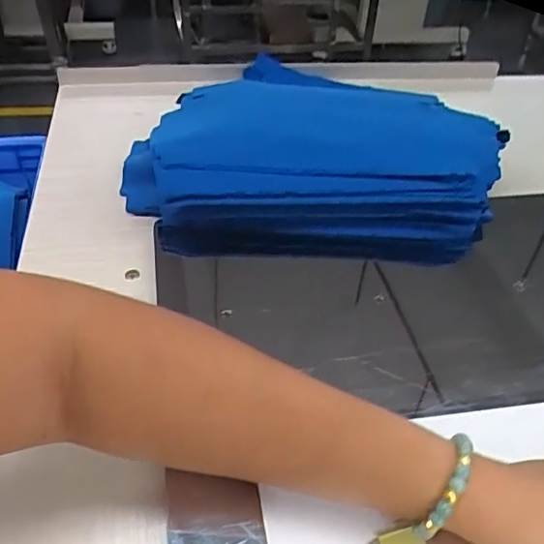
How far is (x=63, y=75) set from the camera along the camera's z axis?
0.718 metres

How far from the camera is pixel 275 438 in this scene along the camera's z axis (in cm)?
27.1

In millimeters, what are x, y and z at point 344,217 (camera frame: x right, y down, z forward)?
(62, -47, 490)

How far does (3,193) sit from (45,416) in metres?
0.403

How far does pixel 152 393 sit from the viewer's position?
10.80 inches

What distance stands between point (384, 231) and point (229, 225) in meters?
0.135

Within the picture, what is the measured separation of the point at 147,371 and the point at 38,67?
2583 mm

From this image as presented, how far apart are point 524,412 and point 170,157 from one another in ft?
1.115

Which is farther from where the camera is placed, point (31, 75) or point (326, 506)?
point (31, 75)

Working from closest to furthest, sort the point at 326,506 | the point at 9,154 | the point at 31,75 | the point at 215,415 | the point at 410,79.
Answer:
the point at 215,415, the point at 326,506, the point at 9,154, the point at 410,79, the point at 31,75

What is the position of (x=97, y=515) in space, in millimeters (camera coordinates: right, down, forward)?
(-99, 137, 319)

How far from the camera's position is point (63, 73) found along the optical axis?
715 millimetres

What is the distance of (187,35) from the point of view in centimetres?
267.6

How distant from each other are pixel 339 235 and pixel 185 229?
13.4cm

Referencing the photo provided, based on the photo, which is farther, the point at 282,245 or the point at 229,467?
the point at 282,245

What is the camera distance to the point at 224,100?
1.835ft

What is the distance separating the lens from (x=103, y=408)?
275 mm

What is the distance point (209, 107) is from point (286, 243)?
169mm

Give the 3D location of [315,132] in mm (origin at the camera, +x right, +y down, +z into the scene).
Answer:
(39, -127, 514)

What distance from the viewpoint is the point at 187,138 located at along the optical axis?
0.521m

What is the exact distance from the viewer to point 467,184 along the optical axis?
48.6 centimetres

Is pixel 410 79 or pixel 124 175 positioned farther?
pixel 410 79

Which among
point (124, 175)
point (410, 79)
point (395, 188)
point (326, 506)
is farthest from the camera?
point (410, 79)
